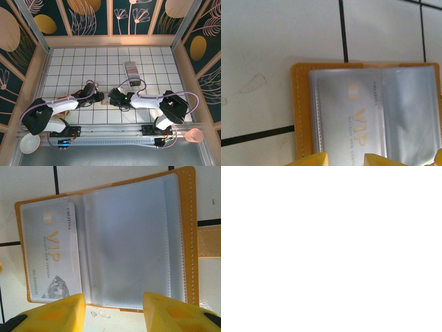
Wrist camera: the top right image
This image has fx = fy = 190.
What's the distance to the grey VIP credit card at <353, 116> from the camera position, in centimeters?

13

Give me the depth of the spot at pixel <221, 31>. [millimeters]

103

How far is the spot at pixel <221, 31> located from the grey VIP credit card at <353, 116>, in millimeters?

93

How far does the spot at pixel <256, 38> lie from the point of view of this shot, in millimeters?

112

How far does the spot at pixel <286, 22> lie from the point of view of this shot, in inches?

5

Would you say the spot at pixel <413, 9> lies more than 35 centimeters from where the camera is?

No.

